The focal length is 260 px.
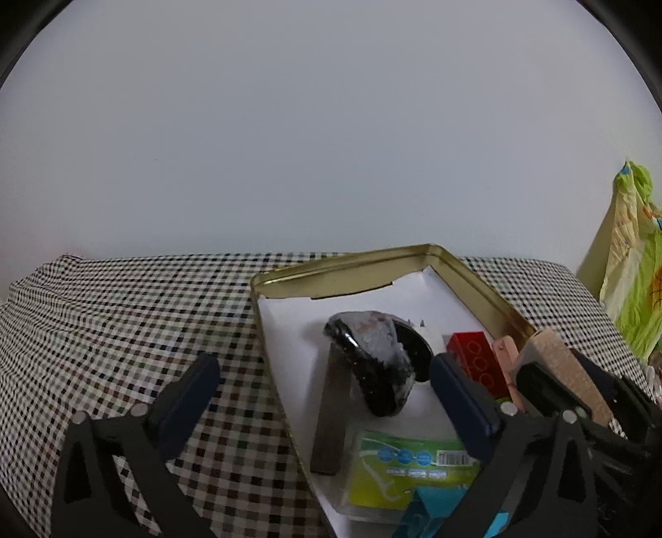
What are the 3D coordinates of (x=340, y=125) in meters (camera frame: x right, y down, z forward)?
(0.016, -0.166, 0.230)

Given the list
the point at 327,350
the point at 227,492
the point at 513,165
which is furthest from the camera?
the point at 513,165

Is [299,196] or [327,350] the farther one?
[299,196]

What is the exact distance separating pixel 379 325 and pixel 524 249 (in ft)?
1.248

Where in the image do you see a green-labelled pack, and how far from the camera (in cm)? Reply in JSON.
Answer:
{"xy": [406, 468], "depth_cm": 9.6}

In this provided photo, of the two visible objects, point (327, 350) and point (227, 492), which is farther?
point (327, 350)

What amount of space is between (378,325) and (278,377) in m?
0.081

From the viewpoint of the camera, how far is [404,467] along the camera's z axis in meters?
0.097

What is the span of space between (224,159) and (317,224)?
0.134 m

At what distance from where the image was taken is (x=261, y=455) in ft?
0.403

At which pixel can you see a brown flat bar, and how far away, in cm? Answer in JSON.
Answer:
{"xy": [333, 414], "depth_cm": 13.3}

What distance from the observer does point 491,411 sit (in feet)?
0.202

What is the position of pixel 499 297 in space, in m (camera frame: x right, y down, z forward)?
(0.153, 0.012, 0.186)

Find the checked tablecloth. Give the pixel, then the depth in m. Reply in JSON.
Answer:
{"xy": [124, 315], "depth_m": 0.197}

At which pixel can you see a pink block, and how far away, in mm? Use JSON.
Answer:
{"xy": [507, 352], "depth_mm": 143}

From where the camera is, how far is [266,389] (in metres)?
0.161

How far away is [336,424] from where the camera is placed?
12.7cm

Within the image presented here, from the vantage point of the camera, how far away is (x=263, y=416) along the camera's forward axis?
144mm

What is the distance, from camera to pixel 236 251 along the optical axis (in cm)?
31.4

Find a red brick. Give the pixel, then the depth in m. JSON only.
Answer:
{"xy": [478, 364], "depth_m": 0.151}

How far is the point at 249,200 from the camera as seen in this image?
27.8cm

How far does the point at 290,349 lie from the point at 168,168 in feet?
0.836
